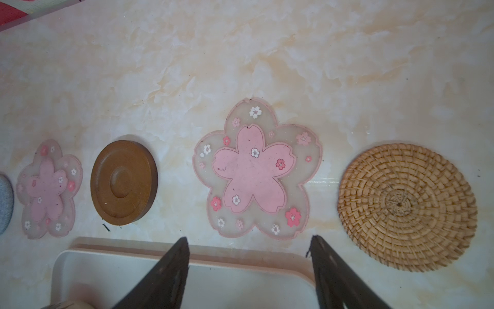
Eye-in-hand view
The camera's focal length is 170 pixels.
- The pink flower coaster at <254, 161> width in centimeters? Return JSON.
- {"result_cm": 14.2}
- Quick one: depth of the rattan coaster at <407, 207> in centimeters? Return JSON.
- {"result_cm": 16.0}
